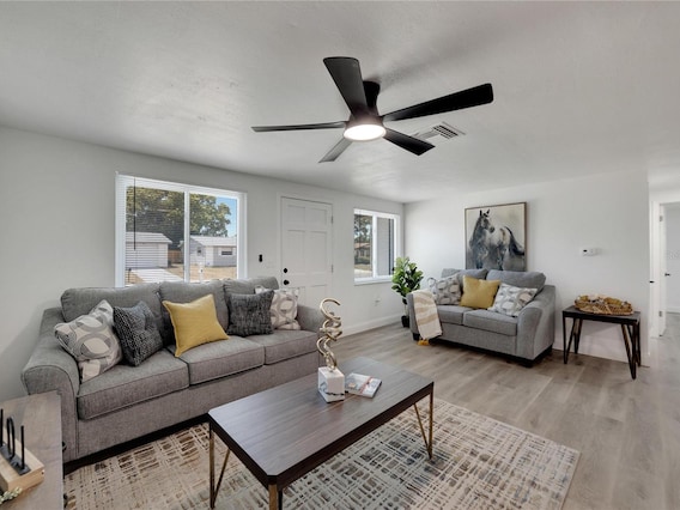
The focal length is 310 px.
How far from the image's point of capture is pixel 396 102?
2008mm

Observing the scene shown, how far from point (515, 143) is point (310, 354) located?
8.85 ft

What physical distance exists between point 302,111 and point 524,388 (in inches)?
126

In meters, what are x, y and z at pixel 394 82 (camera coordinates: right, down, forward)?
(0.30, -0.99, 1.77)

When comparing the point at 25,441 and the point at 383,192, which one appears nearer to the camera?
the point at 25,441

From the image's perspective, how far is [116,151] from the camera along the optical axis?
276 cm

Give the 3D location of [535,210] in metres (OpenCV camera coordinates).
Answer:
(2.76, -0.64, 4.51)

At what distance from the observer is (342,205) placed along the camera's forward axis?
4899mm

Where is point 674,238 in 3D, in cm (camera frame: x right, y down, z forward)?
(670, -33, 654)

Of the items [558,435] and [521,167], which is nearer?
[558,435]

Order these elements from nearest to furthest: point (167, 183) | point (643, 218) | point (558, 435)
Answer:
point (558, 435) → point (167, 183) → point (643, 218)

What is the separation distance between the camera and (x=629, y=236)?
3849 millimetres

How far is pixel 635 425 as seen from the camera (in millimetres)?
2450

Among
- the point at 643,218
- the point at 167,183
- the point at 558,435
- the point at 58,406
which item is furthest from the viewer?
the point at 643,218

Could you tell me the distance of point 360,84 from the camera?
4.55 feet

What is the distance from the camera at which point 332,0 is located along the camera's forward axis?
1199mm

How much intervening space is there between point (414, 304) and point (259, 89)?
346 centimetres

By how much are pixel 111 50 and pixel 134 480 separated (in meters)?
2.31

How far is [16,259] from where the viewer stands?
230 centimetres

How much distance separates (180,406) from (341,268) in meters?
3.11

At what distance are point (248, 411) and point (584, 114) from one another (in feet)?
9.56

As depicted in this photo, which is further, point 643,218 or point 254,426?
point 643,218

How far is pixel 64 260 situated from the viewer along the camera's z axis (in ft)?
8.21
